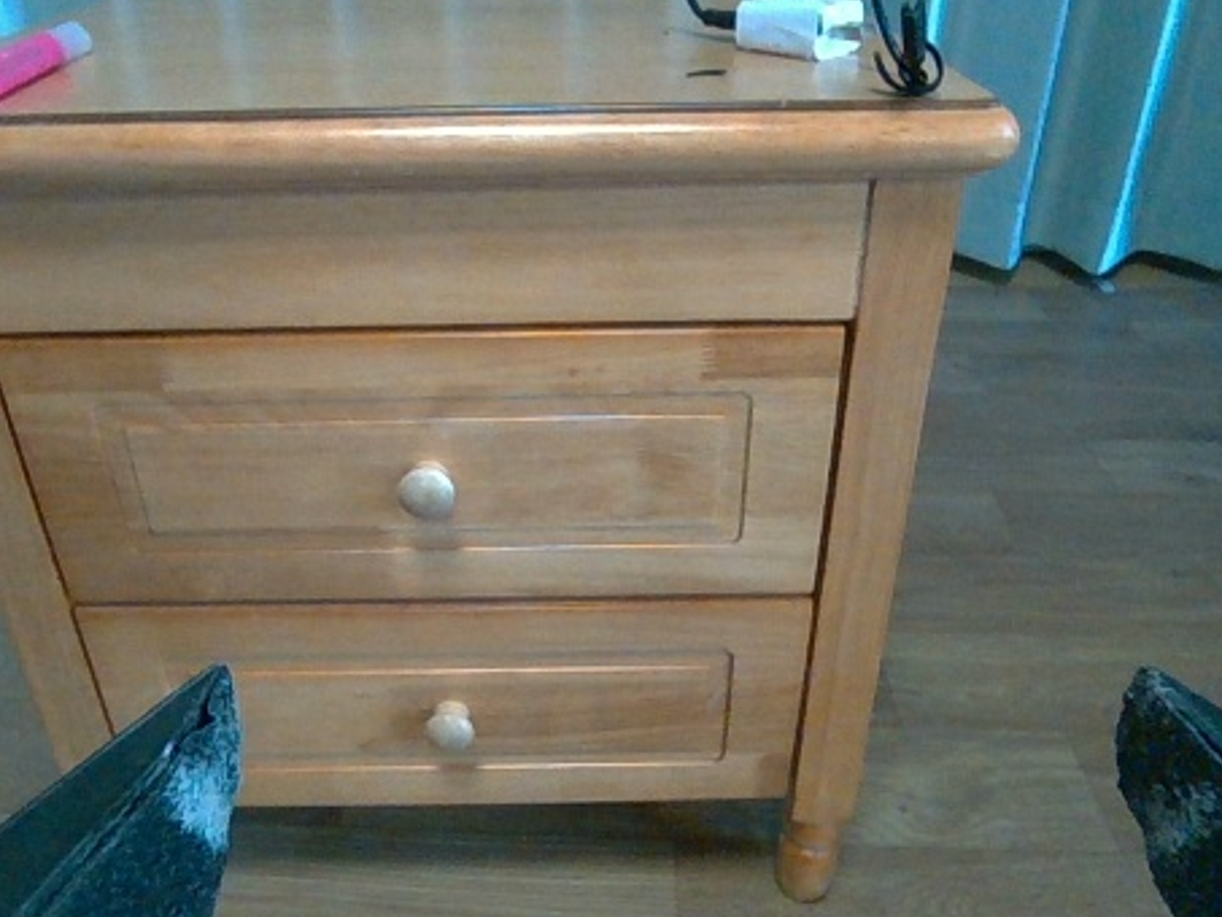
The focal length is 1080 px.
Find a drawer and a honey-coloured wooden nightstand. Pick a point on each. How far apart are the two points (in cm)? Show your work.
Drawer: pixel (333, 465), depth ≈ 48.9 cm
Honey-coloured wooden nightstand: pixel (435, 357), depth ≈ 46.2 cm
Offset across the image ≈ 6.8 cm
Depth offset = 48.9 - 46.2 = 2.7 cm
Total distance = √(offset across the image² + depth offset²) = √(6.8² + 2.7²) = 7.3 cm
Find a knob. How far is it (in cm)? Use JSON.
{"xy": [427, 492], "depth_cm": 47.9}
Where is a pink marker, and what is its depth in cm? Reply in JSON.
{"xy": [25, 60], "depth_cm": 45.7}
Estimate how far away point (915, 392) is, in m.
0.471
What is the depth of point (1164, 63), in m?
1.347
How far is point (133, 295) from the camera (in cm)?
44.6
